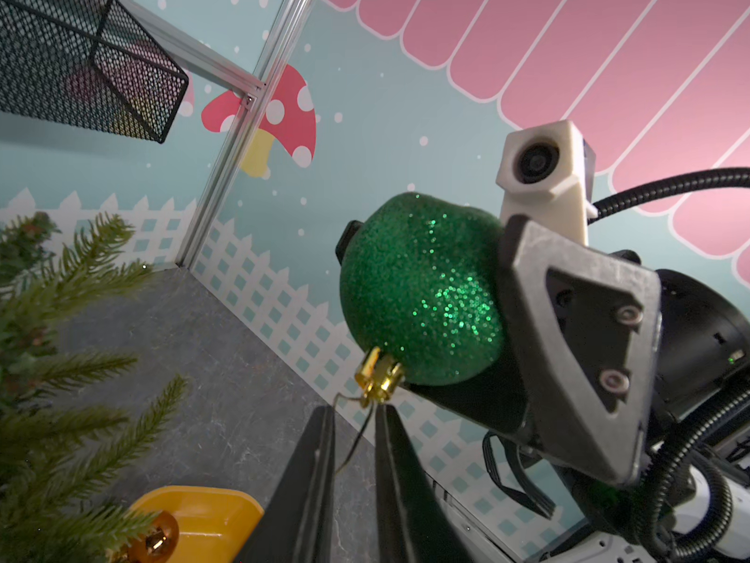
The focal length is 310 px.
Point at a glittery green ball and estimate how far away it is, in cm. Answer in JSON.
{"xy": [420, 256], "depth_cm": 7.7}
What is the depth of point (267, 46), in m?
0.635
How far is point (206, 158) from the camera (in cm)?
69.7
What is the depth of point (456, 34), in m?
0.543
